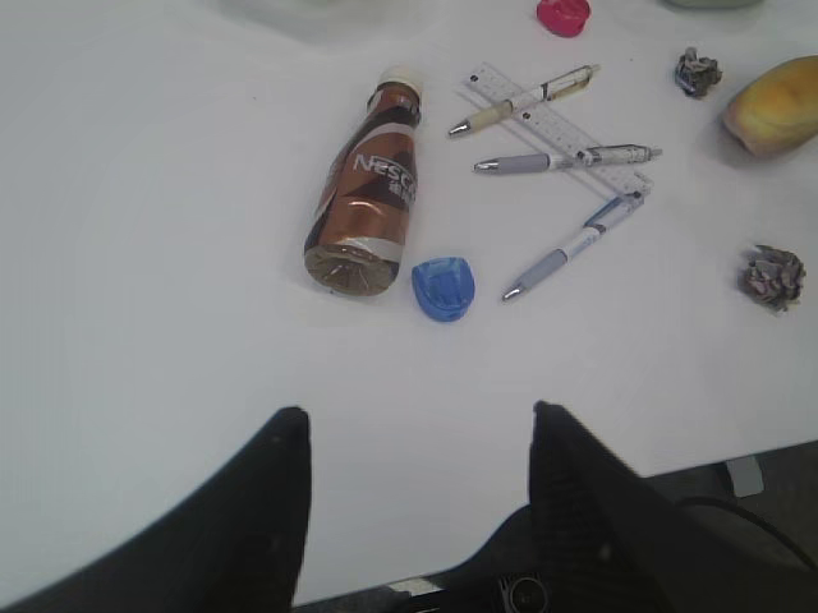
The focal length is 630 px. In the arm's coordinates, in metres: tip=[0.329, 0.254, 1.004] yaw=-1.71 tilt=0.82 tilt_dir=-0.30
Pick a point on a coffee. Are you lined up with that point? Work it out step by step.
Coffee: pixel (368, 206)
Where the gripper would land if it went straight down: (338, 537)
Gap right in the image: about 0.004 m
Gap up in the image: about 0.175 m
Image right, in the arm's axes = (cos(yaw), sin(yaw)) = (cos(-1.71), sin(-1.71)) = (-0.139, -0.990)
Image up, in the arm's axes = (-sin(yaw), cos(yaw)) = (0.990, -0.139)
Move = gap right * image right + gap up * image up = 0.004 * (-0.139, -0.990) + 0.175 * (0.990, -0.139) = (0.173, -0.028) m
New position = tip + move = (0.329, 0.254) + (0.173, -0.028) = (0.502, 0.226) m
Distance to move = sqrt(0.173^2 + (-0.028)^2) = 0.175 m
Lined up (within 0.02 m)? 0.175 >= 0.02, so no
